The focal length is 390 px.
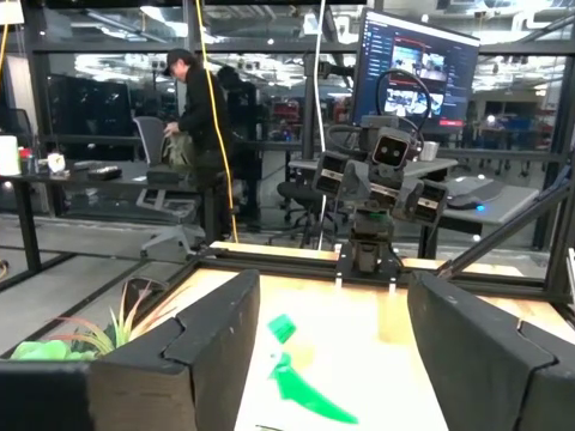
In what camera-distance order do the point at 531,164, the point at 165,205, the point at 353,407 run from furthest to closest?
1. the point at 531,164
2. the point at 165,205
3. the point at 353,407

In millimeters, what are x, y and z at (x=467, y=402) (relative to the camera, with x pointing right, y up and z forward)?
(36, -37, 75)

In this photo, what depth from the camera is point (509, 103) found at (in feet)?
10.251

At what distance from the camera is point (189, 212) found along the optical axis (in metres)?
2.975

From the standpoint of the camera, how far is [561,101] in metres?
3.067

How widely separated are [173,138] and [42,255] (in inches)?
59.35

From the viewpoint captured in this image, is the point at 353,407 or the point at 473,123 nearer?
the point at 353,407

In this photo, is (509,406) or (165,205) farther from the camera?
(165,205)

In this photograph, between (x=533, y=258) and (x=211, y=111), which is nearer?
(x=211, y=111)

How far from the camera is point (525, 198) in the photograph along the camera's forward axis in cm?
132.6

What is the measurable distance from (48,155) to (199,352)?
2.721m

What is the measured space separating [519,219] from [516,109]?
2.934m

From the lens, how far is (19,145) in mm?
2373

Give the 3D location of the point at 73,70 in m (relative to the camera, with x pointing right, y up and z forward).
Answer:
(-1.911, 1.301, 3.502)

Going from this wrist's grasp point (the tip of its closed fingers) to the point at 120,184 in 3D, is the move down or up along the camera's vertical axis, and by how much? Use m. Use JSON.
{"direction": "up", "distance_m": 0.183}

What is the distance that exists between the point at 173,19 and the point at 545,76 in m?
3.128

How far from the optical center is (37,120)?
3.518 m

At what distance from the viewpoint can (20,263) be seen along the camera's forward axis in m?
2.812

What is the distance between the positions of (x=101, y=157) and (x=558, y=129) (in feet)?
13.078

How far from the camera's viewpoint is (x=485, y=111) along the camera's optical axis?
124.63 inches

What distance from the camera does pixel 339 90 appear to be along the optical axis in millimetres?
2974

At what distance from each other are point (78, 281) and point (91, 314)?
0.515 metres

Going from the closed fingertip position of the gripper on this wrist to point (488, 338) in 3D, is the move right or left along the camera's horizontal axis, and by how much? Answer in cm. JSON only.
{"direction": "right", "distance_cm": 2.3}

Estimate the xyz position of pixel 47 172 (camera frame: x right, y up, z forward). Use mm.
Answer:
(-1349, 238, 2200)

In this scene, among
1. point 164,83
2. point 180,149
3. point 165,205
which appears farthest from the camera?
point 164,83

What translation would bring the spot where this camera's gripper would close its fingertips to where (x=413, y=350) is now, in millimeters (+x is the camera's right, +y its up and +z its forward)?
(179, -185, 471)

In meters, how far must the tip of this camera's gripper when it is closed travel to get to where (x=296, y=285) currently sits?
0.695
